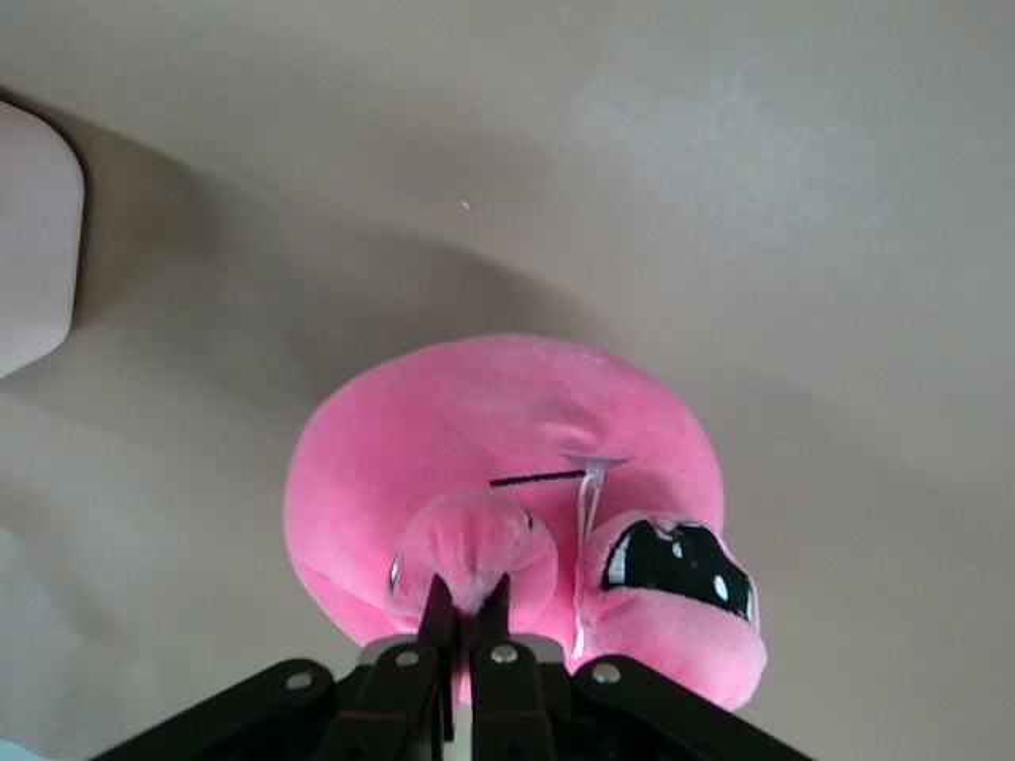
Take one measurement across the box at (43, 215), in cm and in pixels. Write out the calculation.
True size: about 17.6 cm
Opposite edges: (43, 119), (43, 355)
Size in the image = 355 - 119 = 236 px
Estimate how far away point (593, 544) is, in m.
0.170
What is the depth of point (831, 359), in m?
0.452
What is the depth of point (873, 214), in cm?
41.3
